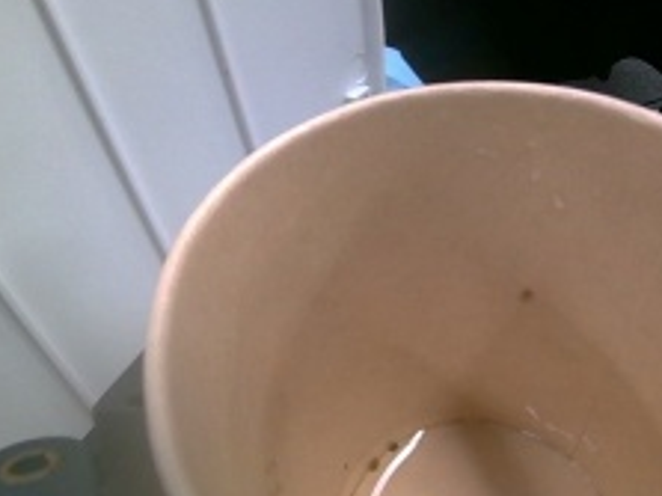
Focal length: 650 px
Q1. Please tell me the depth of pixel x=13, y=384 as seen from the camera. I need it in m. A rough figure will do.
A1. That's 0.13 meters.

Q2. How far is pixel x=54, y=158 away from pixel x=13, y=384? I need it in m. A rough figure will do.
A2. Just about 0.04 meters.

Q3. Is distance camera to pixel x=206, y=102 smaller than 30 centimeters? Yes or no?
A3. yes

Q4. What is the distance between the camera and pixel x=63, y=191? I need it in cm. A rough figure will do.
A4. Approximately 13 centimeters.

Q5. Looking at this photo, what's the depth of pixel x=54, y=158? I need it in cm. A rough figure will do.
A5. Depth: 13 centimeters.

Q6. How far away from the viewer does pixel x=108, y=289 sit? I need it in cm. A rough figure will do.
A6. Looks like 14 centimeters.

